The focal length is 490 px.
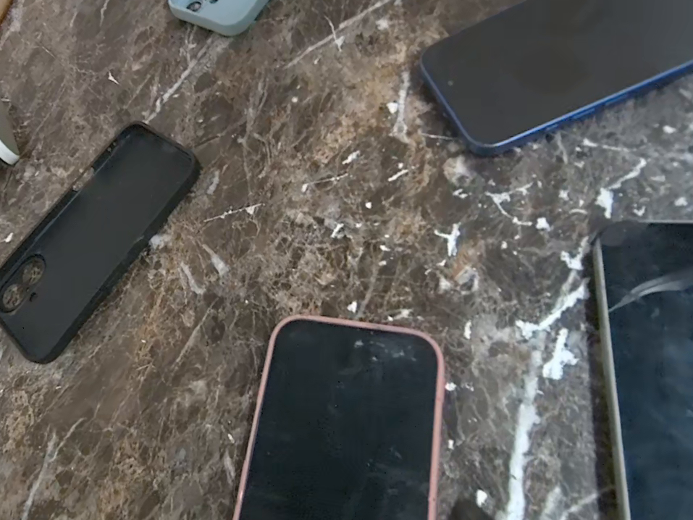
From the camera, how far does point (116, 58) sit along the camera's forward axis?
1.128ft

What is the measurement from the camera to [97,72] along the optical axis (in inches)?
13.47

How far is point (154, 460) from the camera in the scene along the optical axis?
220mm

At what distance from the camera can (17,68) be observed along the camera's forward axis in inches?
14.42

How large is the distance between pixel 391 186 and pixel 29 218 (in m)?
0.238

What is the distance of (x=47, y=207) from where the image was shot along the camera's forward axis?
0.965 ft

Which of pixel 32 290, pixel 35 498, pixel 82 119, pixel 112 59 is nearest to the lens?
pixel 35 498

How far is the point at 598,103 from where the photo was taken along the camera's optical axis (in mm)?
258

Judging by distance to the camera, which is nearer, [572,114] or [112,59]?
[572,114]

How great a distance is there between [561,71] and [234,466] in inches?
9.20

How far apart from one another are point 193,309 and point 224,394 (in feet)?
0.151

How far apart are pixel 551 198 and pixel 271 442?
159 millimetres

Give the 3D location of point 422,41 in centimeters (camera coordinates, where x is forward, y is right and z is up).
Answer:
(29.6, 4.0, 11.7)

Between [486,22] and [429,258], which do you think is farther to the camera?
[486,22]

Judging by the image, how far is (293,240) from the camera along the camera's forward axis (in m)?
0.256

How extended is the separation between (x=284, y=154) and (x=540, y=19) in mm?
145

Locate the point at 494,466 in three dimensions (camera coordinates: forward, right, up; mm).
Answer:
(207, 52, -72)

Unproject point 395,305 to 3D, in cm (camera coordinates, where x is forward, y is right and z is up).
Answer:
(23.6, 1.9, -1.9)

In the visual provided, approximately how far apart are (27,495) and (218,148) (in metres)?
0.208

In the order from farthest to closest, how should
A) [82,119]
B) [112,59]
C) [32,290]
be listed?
1. [112,59]
2. [82,119]
3. [32,290]

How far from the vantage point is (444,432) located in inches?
8.42

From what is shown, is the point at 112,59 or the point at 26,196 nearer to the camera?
the point at 26,196

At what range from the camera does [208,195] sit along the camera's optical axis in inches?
10.88
